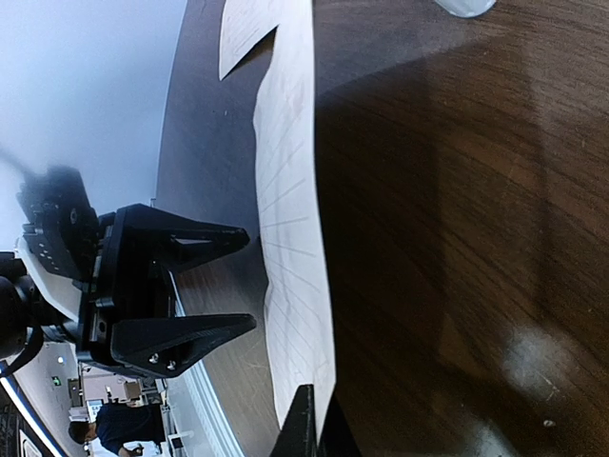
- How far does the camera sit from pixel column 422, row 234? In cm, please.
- about 10.3 centimeters
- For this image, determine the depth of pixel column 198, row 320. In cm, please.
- about 15.9 centimeters
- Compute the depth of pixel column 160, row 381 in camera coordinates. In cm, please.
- about 75.4 centimeters
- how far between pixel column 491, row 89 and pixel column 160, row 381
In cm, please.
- about 94.2 centimeters
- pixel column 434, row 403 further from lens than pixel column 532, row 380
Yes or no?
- yes
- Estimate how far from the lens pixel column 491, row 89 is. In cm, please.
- about 7.8 centimeters
